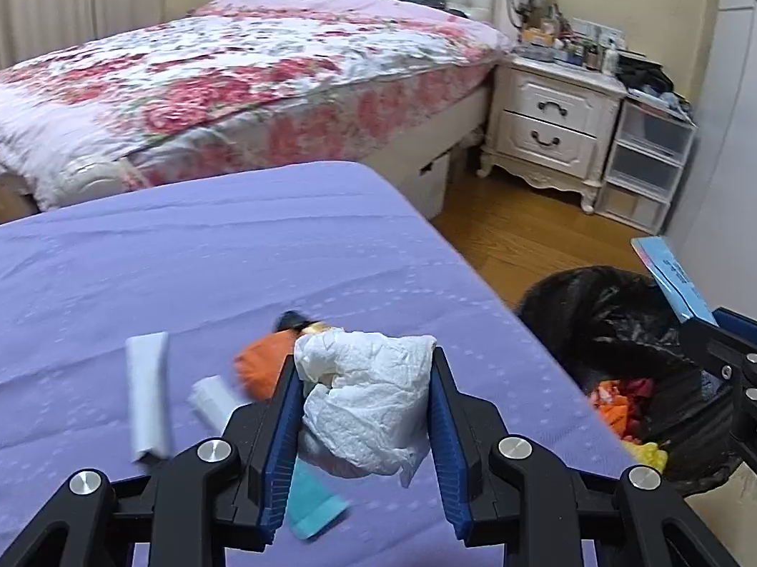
Wider than 40 mm? I mean the white tissue near (366, 405).
Answer: no
How far into the scene is the white nightstand near (553, 115), counting from the camera? Use a full sentence.
Answer: From where the picture was taken, the white nightstand near (553, 115) is about 1573 mm away.
depth from camera for the black bag near (605, 321)
Use a full sentence.
Answer: The black bag near (605, 321) lies at roughly 435 mm from the camera.
